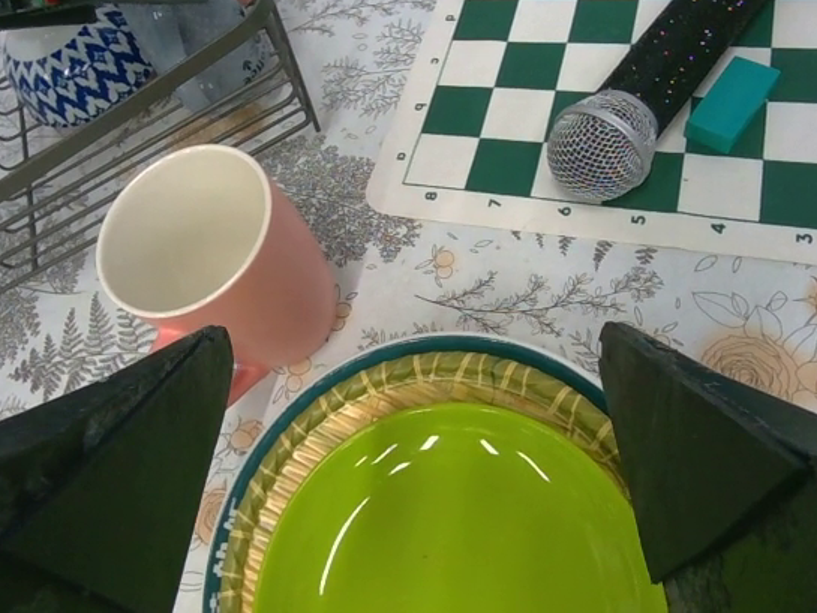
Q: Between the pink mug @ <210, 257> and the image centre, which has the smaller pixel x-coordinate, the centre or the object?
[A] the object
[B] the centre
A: A
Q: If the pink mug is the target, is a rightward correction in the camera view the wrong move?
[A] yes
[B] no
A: A
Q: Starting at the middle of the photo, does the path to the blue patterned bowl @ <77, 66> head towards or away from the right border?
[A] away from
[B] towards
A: A
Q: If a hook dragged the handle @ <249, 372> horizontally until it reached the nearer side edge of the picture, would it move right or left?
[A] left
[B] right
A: A
